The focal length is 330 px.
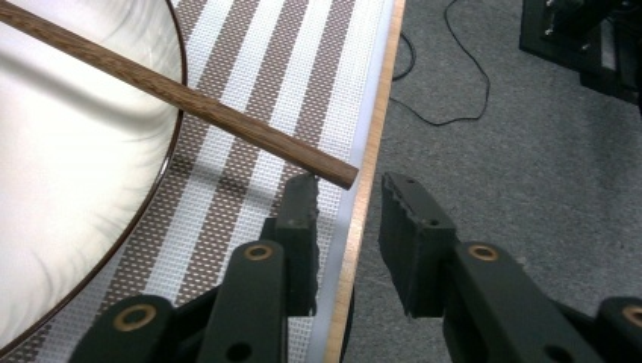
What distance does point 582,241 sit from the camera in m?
0.89

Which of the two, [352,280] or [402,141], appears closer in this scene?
[352,280]

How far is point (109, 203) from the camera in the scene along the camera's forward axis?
0.354 feet

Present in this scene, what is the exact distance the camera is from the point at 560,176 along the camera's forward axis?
0.95m

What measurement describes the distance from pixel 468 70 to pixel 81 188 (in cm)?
110.7

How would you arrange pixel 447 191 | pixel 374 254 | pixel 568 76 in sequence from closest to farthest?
1. pixel 374 254
2. pixel 447 191
3. pixel 568 76

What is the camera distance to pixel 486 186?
35.23 inches

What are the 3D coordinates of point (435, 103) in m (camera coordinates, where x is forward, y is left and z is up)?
(0.953, -0.334, 0.224)

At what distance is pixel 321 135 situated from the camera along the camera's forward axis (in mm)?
143

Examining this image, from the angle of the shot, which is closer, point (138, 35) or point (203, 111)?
point (203, 111)

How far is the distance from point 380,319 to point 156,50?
29.46 inches

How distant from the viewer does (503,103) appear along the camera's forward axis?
1.00 m

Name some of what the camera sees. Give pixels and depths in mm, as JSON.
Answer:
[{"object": "chopstick", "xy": [173, 94], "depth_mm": 86}]

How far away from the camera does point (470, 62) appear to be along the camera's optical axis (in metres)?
1.02

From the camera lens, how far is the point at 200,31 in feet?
0.49

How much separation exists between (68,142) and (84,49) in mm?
41

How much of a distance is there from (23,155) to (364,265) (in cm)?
72.6

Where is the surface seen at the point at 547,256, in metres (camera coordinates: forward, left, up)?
(0.860, -0.599, -0.200)
